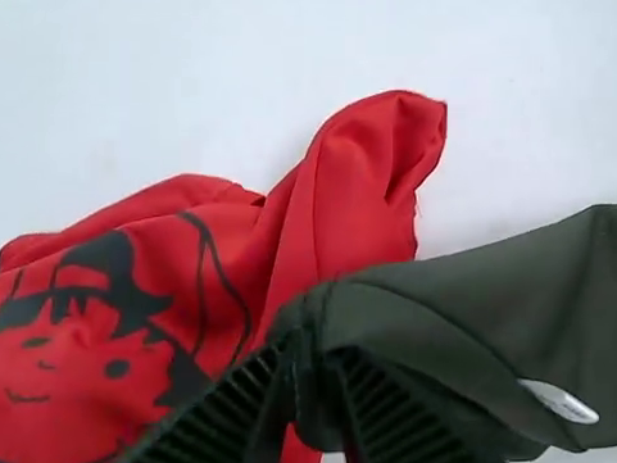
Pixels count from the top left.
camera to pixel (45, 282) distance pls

26.8 cm.

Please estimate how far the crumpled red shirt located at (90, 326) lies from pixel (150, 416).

5.4 cm.

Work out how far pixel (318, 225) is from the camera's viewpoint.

21.3 cm.

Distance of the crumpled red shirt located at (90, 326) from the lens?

25.2 cm.

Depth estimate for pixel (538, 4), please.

27.1 cm.

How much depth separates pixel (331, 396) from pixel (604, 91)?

12.6 cm.

